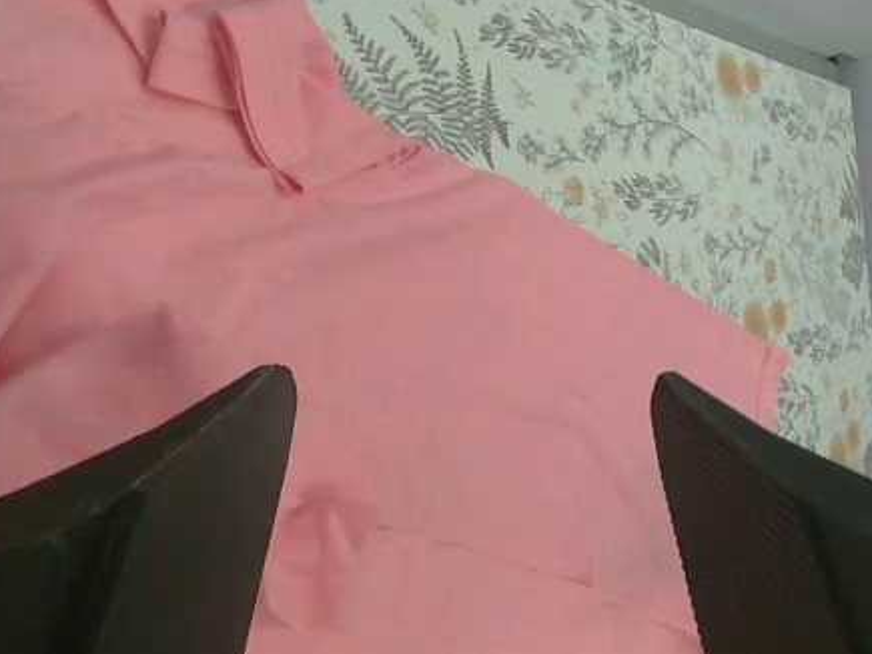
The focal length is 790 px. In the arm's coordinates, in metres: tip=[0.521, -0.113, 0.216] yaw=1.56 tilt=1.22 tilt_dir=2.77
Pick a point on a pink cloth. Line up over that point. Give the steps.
Pink cloth: pixel (125, 197)
Going straight down, the gripper lands at: (105, 409)
Gap right in the picture ~ -0.002 m
Gap up in the picture ~ 0.079 m
Picture right, in the arm's axes = (cos(yaw), sin(yaw)) = (cos(1.56), sin(1.56)) = (0.011, 1.000)
Picture up, in the arm's axes = (-sin(yaw), cos(yaw)) = (-1.000, 0.011)
Move = gap right * picture right + gap up * picture up = -0.002 * (0.011, 1.000) + 0.079 * (-1.000, 0.011) = (-0.079, -0.001) m
Goal = tip + move = (0.521, -0.113) + (-0.079, -0.001) = (0.442, -0.114) m
Length of the move = sqrt((-0.079)**2 + (-0.001)**2) = 0.079 m
Lined up before moving (within 0.02 m)? 0.079 >= 0.02, so no
